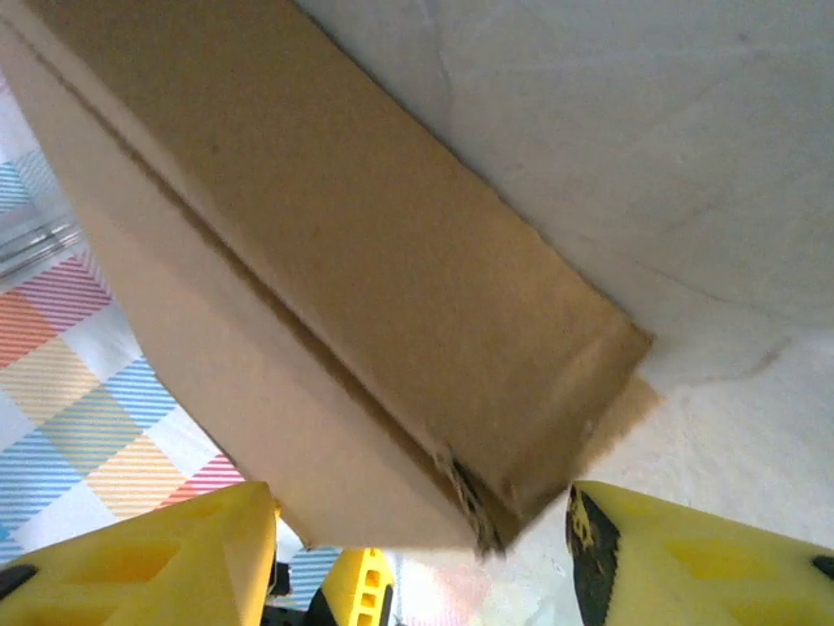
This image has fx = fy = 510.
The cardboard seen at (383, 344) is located 31 millimetres from the end effector's fingertips.
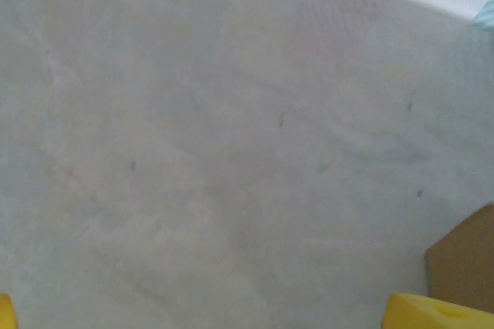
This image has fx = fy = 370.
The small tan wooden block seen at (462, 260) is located 142 millimetres from the end effector's fingertips.
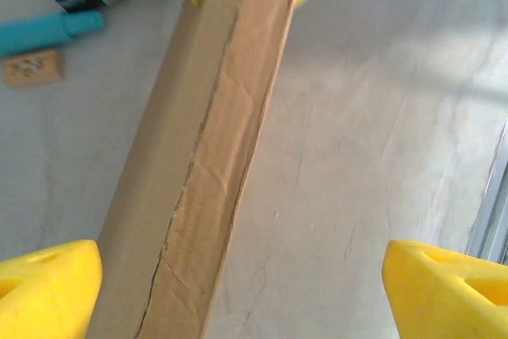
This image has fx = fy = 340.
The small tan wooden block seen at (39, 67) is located 358 millimetres from the end effector's fingertips.
